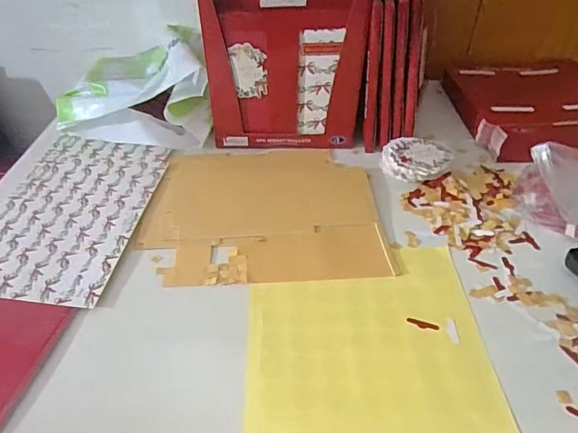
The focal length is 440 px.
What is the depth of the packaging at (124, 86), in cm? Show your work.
Edge pixels: (56, 98), (209, 98)
True size ≈ 24.1 cm
Apparent size = 209 − 56 = 153 px
Distance from the camera = focal length × true size ÷ apparent size = 440 × 24.1 ÷ 153 = 69.3 cm
